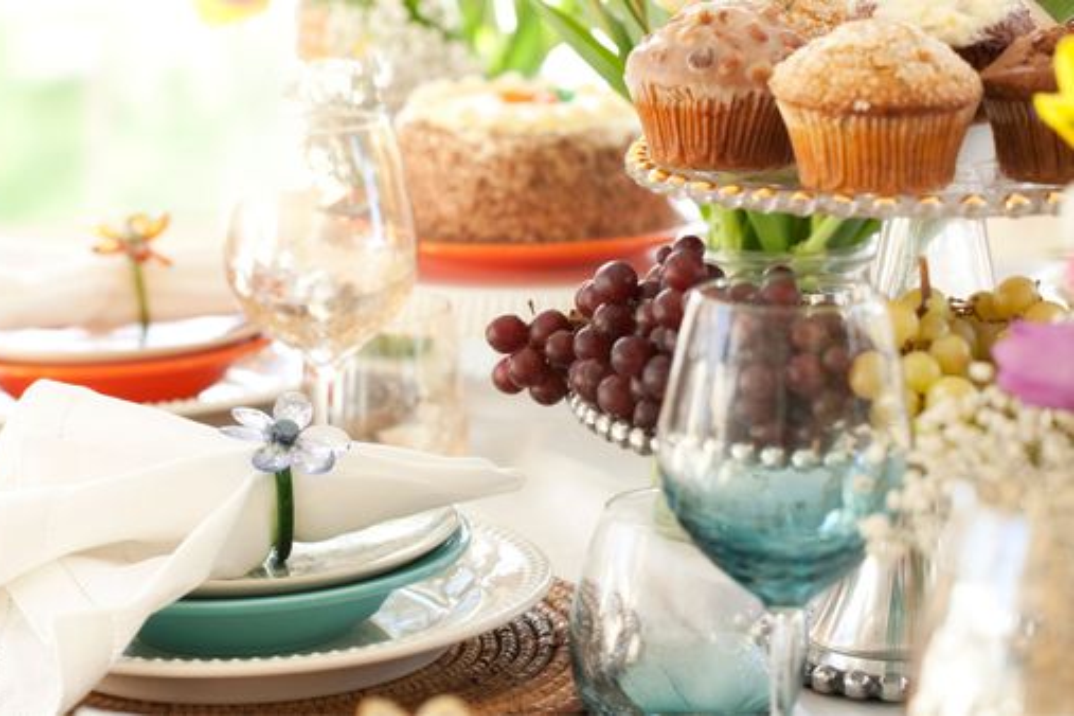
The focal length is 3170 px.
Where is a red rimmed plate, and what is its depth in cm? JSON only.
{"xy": [119, 376], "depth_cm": 224.4}
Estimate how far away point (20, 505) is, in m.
1.72
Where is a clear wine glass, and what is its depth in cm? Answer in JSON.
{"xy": [325, 238], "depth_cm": 209.9}
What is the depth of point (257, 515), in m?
1.71
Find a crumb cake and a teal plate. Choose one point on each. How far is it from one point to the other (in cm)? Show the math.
Crumb cake: at (522, 164), depth ≈ 265.0 cm
Teal plate: at (287, 611), depth ≈ 169.0 cm
Gap in the image plane ≈ 33.3 cm
Depth gap = 265.0 - 169.0 = 96.0 cm
Total distance = sqrt(gap in the image plane^2 + depth gap^2) = sqrt(33.3^2 + 96.0^2) = 101.6 cm
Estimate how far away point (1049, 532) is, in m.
1.34
